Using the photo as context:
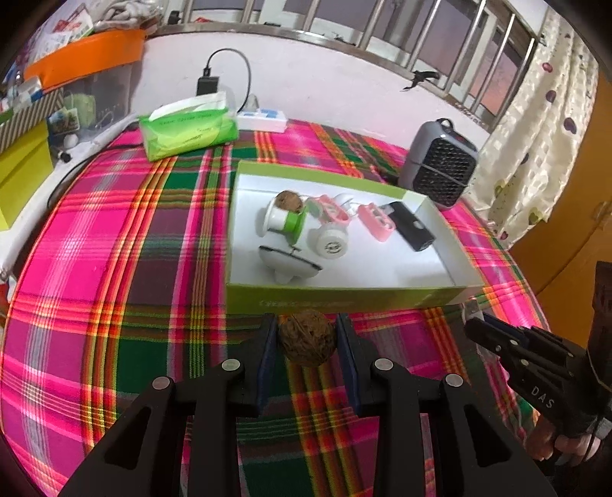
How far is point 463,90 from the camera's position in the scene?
49.2 cm

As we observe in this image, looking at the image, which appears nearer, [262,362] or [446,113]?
[262,362]

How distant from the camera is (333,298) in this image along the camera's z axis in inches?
5.81

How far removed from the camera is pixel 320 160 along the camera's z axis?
1.118 ft

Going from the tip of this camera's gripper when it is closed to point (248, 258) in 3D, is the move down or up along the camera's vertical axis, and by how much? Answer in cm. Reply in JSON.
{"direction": "up", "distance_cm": 3.6}

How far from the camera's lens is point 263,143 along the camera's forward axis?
334mm

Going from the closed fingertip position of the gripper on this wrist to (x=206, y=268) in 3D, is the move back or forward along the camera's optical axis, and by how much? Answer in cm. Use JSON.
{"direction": "forward", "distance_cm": 3.7}

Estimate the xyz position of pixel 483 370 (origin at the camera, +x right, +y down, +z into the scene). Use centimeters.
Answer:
(17.7, 11.0, 16.6)

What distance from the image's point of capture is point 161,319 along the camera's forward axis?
132 millimetres

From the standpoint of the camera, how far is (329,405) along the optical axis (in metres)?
0.127

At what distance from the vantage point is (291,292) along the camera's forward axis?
13.4cm

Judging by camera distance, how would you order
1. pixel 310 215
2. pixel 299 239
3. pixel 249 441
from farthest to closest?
pixel 310 215 > pixel 299 239 > pixel 249 441

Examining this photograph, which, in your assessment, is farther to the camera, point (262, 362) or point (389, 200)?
point (389, 200)

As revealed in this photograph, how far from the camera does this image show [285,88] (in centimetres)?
43.4

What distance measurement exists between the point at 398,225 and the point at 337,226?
10.3cm

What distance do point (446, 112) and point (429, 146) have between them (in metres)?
0.420

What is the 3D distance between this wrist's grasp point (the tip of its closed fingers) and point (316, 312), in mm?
17

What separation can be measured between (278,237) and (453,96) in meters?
0.768

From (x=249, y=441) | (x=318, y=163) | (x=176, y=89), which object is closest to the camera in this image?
(x=249, y=441)

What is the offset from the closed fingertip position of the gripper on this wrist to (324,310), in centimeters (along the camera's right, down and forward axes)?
(1.3, 0.0, 3.0)

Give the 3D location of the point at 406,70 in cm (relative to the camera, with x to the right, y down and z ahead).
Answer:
(25.4, -48.1, 41.1)

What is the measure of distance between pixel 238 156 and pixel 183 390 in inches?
11.59

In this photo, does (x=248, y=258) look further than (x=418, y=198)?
No

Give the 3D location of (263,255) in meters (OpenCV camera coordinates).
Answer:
(-0.028, -0.003, 0.152)

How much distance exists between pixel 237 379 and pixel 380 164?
0.438 metres

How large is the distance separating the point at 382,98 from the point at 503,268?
480 mm

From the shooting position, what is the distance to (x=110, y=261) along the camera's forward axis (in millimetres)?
143
